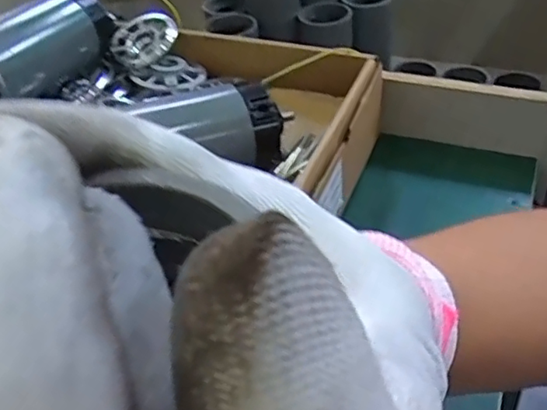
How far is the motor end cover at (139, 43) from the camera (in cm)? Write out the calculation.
Edges: (112, 54), (177, 24)
Real span ≈ 7.9 cm
Apparent span = sqrt((177 - 112)^2 + (54 - 24)^2) = 72 px
Focal length ≈ 600 px
Depth = focal length * real span / apparent span = 600 * 7.9 / 72 = 65.8 cm
